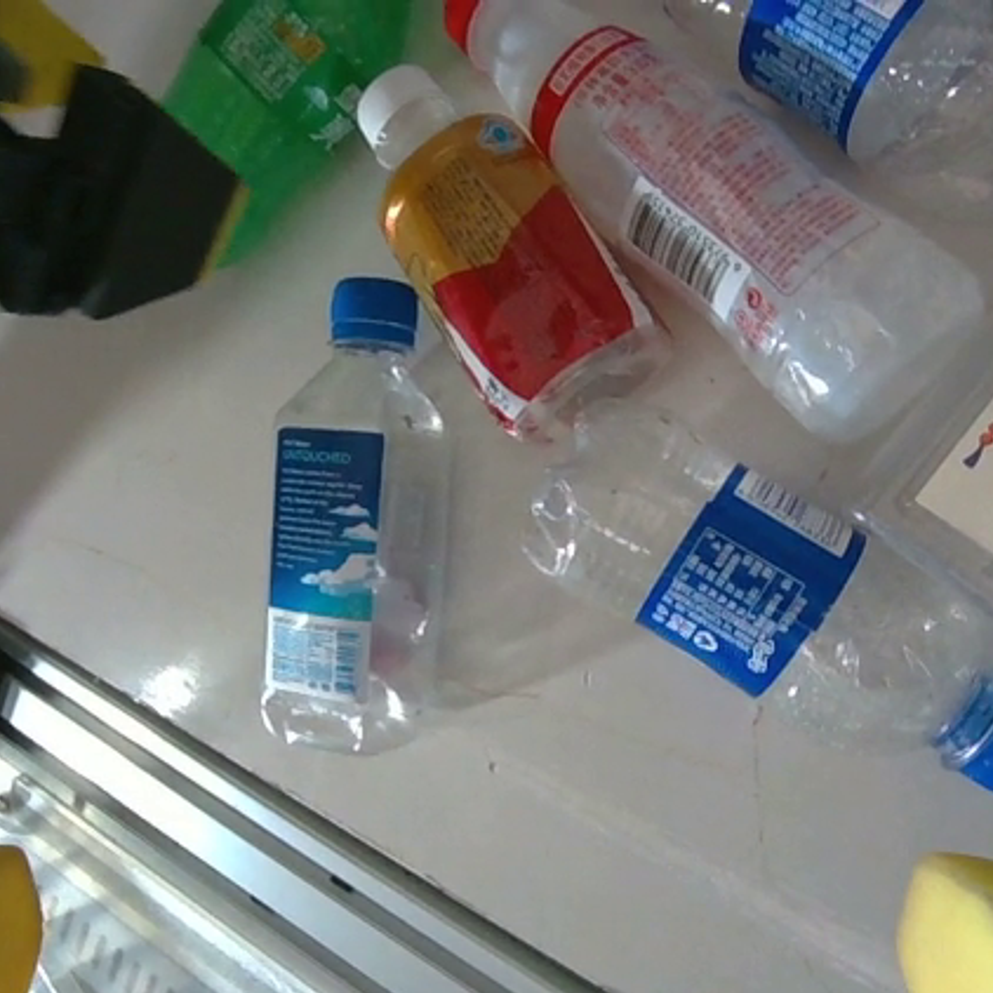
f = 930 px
Measure the width of the dark blue label near 761,565 from the image.
roughly 4.2 cm
Along the viewing direction, how far away is the dark blue label near 761,565?
roughly 24.6 cm
the depth at the red label near 589,52?
roughly 27.7 cm
Let me know the depth of the blue-capped bottle near 363,445.
roughly 30.1 cm
Compared to 3 cm, is the blue-capped bottle near 363,445 wider?
yes
